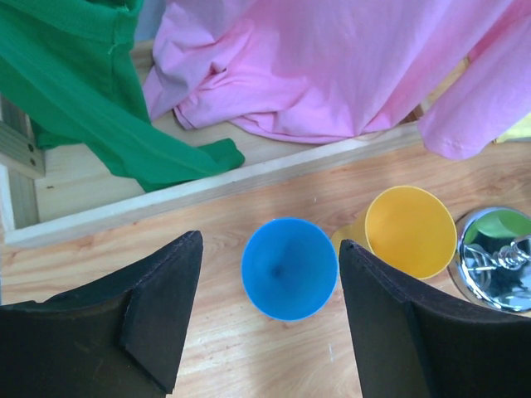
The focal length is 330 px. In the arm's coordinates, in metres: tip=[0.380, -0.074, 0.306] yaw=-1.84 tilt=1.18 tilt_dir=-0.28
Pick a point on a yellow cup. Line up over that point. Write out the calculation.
Yellow cup: pixel (406, 227)
Where the gripper would land: (262, 282)
Offset right in the image ≈ 0.151 m
Offset up in the image ≈ 0.053 m
Image right, in the arm's axes = (cos(yaw), sin(yaw)) = (cos(-1.84), sin(-1.84)) = (-0.266, -0.964)
Image up, in the arm's axes = (-sin(yaw), cos(yaw)) = (0.964, -0.266)
Move = offset right × image right + offset up × image up = 0.151 × (-0.266, -0.964) + 0.053 × (0.964, -0.266) = (0.011, -0.160) m
Target = tip + move = (0.380, -0.074) + (0.011, -0.160) = (0.391, -0.234) m
Length of the move = √(0.011² + (-0.160)²) = 0.160 m
Lined up to begin with (within 0.02 m)? 0.160 ≥ 0.02, so no
